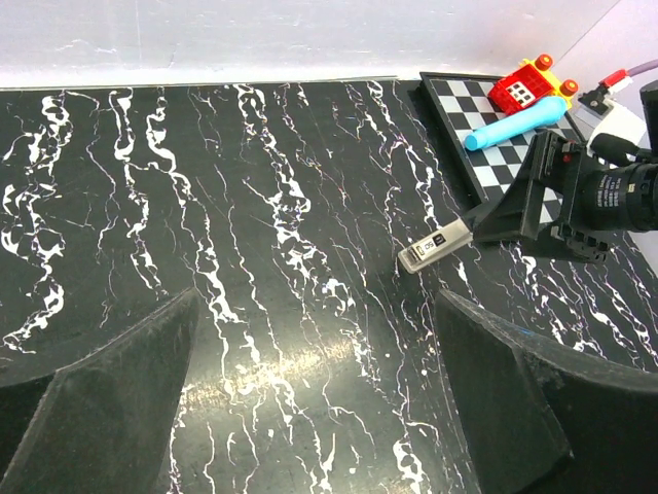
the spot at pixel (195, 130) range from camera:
0.51 m
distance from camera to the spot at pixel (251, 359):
0.42 m
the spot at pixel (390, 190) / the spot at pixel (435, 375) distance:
0.25 m
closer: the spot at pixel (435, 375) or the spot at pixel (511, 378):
the spot at pixel (511, 378)
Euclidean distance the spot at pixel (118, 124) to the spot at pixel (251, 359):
0.32 m
